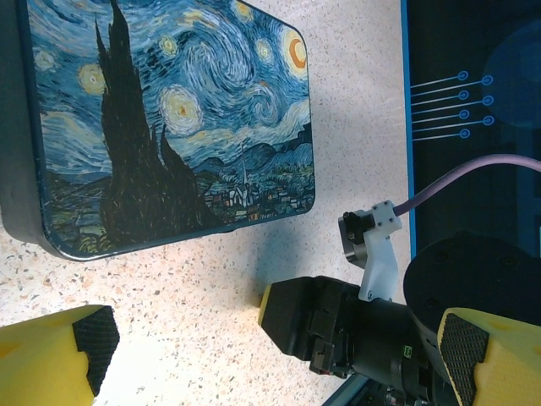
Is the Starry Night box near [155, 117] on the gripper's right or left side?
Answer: left
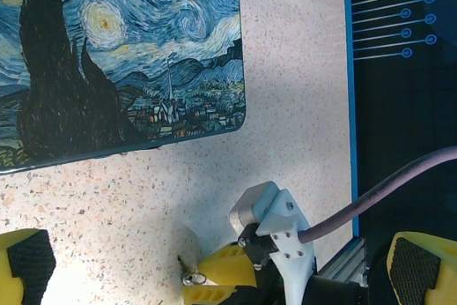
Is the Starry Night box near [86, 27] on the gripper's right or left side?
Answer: left
